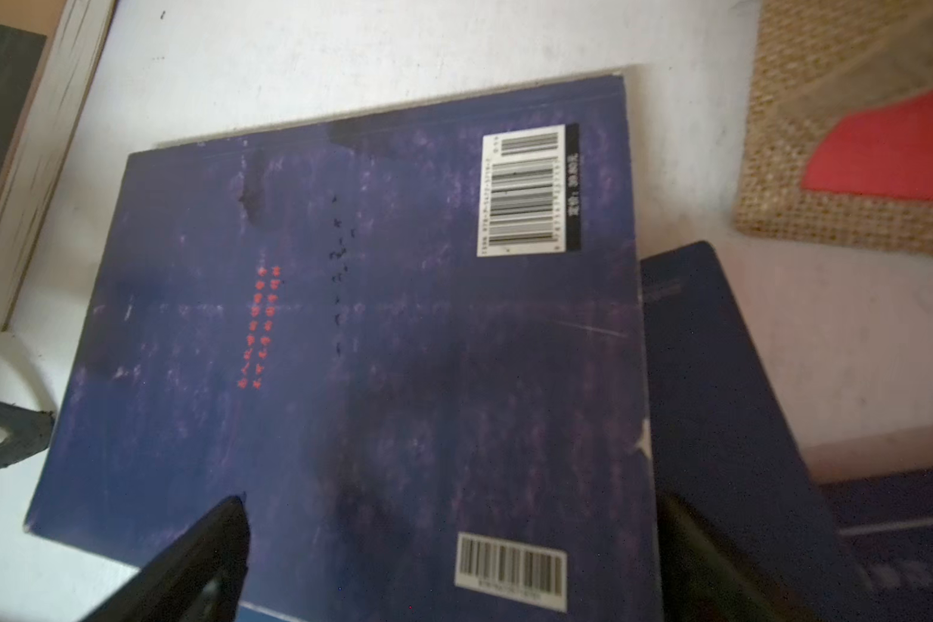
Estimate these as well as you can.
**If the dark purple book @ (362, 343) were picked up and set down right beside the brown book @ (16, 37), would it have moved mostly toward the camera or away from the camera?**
away from the camera

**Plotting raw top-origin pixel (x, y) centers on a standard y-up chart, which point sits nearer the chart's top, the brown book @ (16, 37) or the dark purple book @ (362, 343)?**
the dark purple book

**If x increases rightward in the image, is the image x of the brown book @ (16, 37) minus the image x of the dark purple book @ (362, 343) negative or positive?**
negative

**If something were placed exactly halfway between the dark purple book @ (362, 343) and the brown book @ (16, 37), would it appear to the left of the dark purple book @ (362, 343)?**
yes

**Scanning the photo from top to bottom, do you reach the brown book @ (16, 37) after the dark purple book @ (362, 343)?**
no

